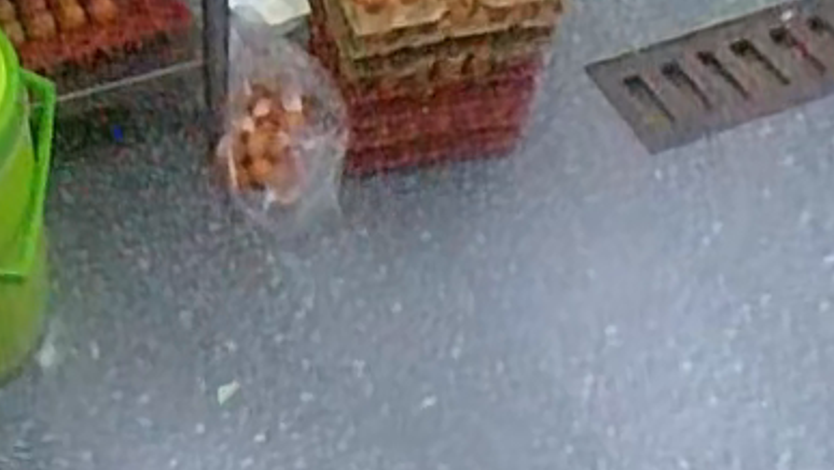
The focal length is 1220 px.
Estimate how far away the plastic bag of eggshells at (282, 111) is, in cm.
182.8
